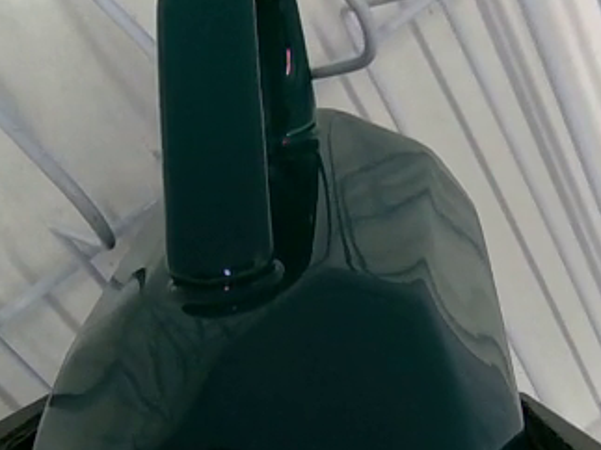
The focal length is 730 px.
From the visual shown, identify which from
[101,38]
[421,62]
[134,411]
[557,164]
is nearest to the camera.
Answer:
[134,411]

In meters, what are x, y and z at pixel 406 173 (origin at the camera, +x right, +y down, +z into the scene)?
(0.020, -0.009, 0.140)

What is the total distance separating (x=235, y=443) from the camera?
7.8 cm

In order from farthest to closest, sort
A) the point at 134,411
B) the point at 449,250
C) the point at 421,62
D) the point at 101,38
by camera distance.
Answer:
the point at 421,62 → the point at 101,38 → the point at 449,250 → the point at 134,411

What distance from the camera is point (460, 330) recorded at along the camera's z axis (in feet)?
0.34

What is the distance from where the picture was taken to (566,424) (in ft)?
0.38

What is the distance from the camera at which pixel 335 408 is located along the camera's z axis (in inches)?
3.26

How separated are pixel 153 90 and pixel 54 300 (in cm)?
6.7

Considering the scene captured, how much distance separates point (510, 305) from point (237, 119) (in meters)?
0.19

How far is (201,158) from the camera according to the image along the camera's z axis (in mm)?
101

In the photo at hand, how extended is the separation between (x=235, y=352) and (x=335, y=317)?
1.4 centimetres

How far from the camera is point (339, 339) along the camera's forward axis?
0.09m

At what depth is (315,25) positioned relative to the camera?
0.727ft

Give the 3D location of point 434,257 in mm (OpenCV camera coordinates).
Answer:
(21, 5, 114)

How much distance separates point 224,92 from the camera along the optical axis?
10.5cm

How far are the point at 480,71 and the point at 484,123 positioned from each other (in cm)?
1.7

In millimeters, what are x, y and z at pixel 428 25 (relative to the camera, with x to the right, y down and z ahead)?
(40, -61, 233)

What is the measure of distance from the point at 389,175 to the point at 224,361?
0.06 metres

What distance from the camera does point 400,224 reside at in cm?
12.0

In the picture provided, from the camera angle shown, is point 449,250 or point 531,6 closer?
point 449,250

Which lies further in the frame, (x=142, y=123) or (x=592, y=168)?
(x=592, y=168)

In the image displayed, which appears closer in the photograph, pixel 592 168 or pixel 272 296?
pixel 272 296
